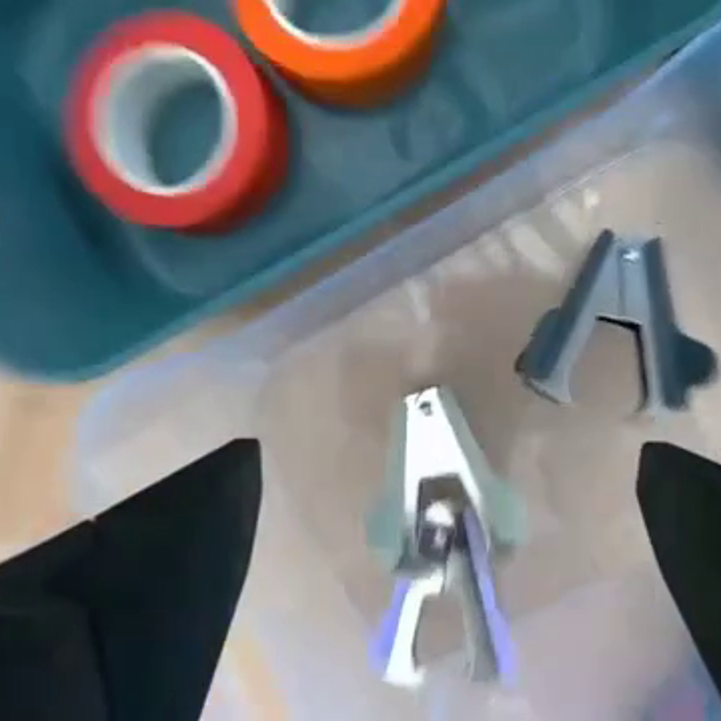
If the robot grabbed at the view's centre and missed the red tape roll at pixel [165, 51], which way should the next attempt move, right or left?
left
Which direction word would mislead someone about where the red tape roll at pixel [165, 51] is relative to the orange roll at pixel [351, 69], right or left?
right
If you faced the camera, which of your ears, right or left, would be farther from the teal bin at pixel [81, 287]?
left
To grab the teal bin at pixel [81, 287], should the gripper move toward the left or right side of the image?
left
